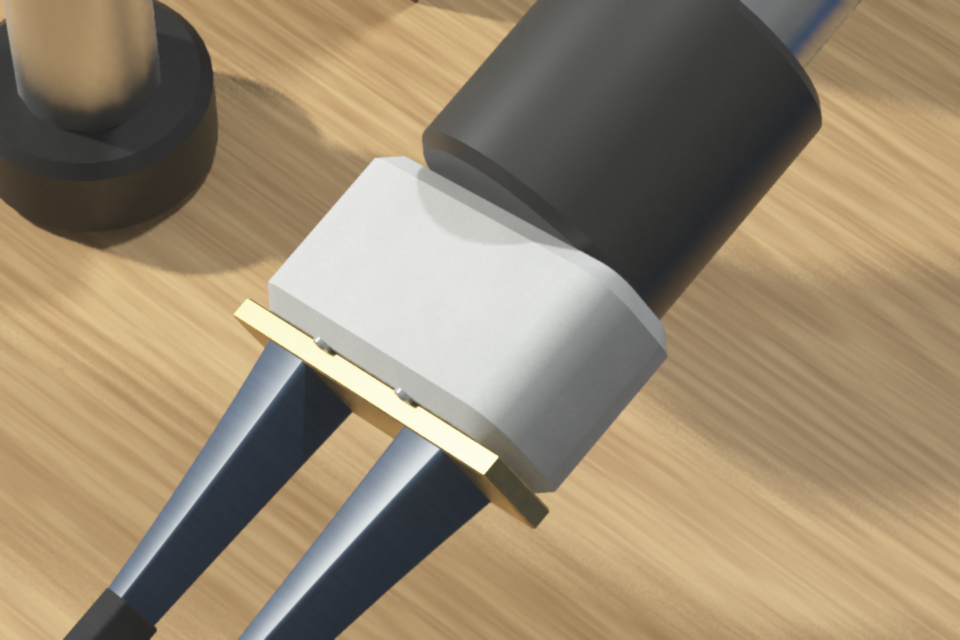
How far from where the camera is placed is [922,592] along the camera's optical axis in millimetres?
1081

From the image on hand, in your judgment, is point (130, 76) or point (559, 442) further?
point (130, 76)

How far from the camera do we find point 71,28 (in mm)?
1095

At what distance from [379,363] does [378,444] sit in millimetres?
293

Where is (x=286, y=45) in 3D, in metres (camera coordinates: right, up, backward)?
(-0.065, 0.092, -1.202)

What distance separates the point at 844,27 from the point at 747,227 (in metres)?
0.091

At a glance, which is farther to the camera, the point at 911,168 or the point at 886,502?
the point at 911,168

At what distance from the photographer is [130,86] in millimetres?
1128

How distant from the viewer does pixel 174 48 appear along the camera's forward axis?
1.156 metres

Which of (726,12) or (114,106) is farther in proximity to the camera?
(114,106)

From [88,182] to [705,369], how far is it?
0.203 metres

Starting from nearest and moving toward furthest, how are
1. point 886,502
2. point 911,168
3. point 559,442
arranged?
point 559,442
point 886,502
point 911,168

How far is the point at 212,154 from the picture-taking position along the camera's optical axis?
1168 mm

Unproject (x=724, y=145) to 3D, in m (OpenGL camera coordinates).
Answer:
(0.056, 0.040, -0.818)

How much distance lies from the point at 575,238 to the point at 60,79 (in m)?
0.348

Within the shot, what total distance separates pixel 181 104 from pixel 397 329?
0.340 m

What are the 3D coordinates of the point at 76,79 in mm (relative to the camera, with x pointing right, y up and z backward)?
(-125, 75, -1115)

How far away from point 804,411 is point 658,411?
0.046m

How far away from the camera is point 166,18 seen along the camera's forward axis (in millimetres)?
1163

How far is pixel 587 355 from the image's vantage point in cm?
79.6

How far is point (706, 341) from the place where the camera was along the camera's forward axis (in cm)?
113.4

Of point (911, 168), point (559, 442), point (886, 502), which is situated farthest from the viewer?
point (911, 168)

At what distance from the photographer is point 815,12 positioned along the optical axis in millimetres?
837
